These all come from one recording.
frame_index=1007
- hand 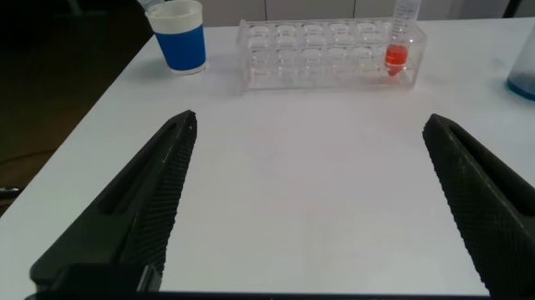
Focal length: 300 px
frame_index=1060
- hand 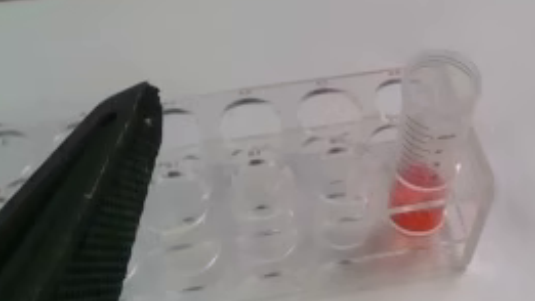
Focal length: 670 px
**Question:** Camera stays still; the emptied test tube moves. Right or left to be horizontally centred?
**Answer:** left

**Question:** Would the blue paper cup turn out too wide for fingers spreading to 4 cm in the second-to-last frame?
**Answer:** yes

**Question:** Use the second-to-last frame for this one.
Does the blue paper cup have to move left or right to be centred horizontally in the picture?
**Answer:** right

